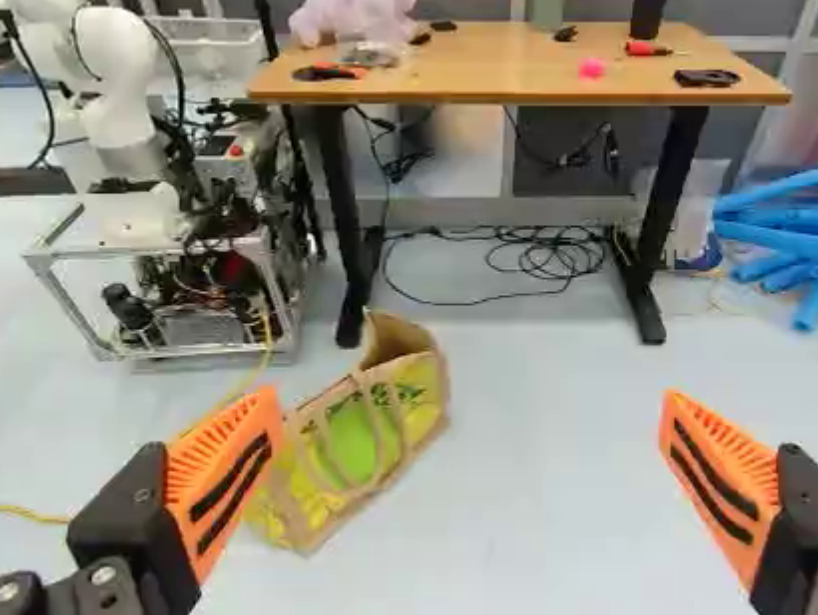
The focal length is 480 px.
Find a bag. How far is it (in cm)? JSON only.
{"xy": [352, 440], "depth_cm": 95.5}
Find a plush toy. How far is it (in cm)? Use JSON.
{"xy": [346, 6], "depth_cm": 108.5}
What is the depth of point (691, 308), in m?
1.509
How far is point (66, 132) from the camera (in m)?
0.913
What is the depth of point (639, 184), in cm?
157.5
